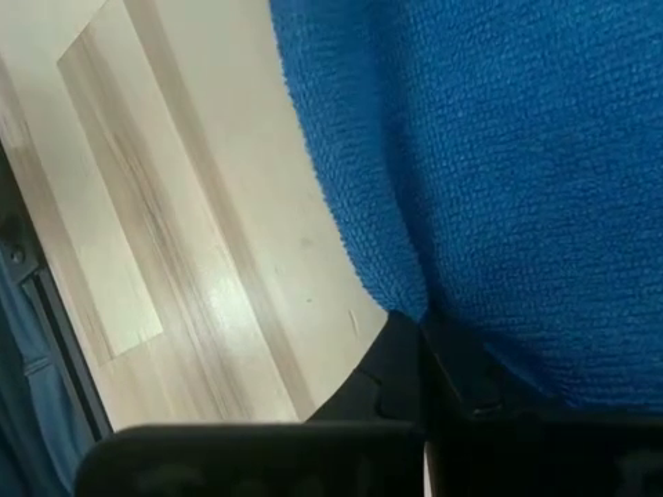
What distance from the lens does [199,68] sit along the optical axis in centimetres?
13.9

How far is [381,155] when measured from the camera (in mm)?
105

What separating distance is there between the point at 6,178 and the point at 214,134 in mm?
121

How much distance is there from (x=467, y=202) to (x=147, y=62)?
0.117m

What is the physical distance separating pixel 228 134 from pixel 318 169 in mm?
41

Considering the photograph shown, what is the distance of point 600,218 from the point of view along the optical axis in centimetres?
8.4

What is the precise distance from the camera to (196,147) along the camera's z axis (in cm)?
14.4

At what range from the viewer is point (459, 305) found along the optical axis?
0.100 metres

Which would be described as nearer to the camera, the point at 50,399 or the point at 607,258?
the point at 607,258

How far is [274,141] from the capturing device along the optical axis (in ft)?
0.421

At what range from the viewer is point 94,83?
0.547 feet

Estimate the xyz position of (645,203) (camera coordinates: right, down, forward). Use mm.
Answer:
(60, -9, 80)

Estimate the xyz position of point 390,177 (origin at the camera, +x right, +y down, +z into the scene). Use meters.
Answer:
(0.014, -0.017, 0.105)

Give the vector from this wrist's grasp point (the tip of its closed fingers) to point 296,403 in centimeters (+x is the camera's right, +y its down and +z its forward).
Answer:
(-2.9, 2.8, 2.9)

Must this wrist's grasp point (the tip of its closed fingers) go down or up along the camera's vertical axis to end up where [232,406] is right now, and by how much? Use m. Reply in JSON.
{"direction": "down", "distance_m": 0.034}

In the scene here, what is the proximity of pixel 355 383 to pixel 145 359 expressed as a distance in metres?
0.129

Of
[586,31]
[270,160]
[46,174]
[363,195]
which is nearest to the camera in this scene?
[586,31]

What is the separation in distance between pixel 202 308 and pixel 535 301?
0.106 meters

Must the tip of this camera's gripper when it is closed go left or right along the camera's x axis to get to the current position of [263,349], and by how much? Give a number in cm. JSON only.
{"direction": "left", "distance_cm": 3.9}

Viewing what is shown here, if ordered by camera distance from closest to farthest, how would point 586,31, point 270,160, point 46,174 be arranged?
point 586,31 → point 270,160 → point 46,174

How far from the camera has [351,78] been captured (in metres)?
0.104

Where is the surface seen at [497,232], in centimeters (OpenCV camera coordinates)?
(3.6, -0.3, 9.4)

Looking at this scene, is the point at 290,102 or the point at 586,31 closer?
the point at 586,31

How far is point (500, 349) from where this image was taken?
0.317ft

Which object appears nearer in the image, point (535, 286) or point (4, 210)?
point (535, 286)

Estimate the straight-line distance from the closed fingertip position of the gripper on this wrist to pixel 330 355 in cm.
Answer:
2.9

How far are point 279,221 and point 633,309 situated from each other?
90 millimetres
